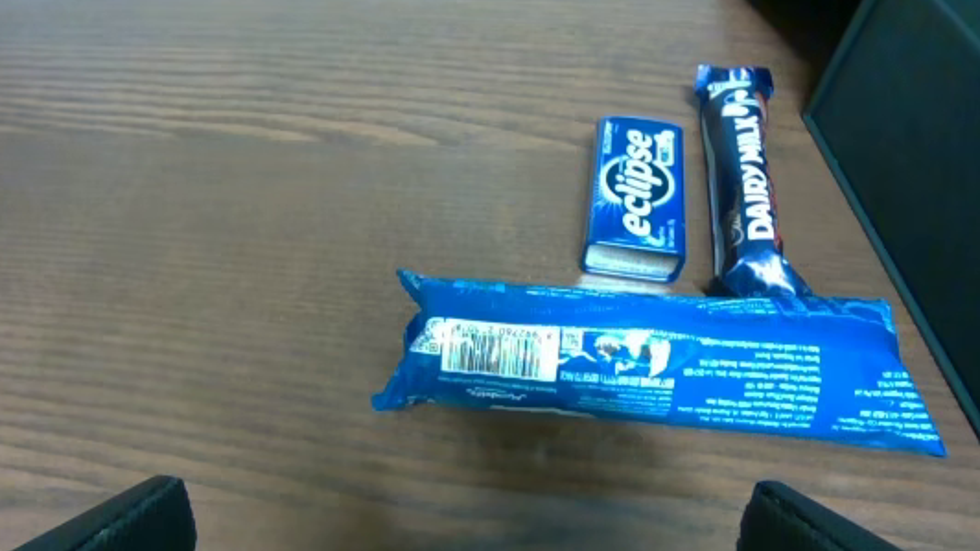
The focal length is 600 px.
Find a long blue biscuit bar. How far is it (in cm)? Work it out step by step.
Position in the image: (774, 365)
Opposite edges: (403, 337), (908, 378)
Size in the image = √((908 - 403)² + (378 - 337)²) = 507 px
Real size ≈ 15.9 cm
Depth = focal length × real size / size in the image = 600 × 15.9 / 507 = 18.8 cm
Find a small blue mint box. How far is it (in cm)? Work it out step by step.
Position in the image: (634, 244)
Opposite edges: (592, 193), (681, 203)
Size in the image = √((681 - 592)² + (203 - 193)²) = 90 px
Real size ≈ 3.7 cm
Depth = focal length × real size / size in the image = 600 × 3.7 / 90 = 24.7 cm
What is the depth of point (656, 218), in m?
0.240
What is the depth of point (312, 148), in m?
0.302
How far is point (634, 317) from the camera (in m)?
0.188
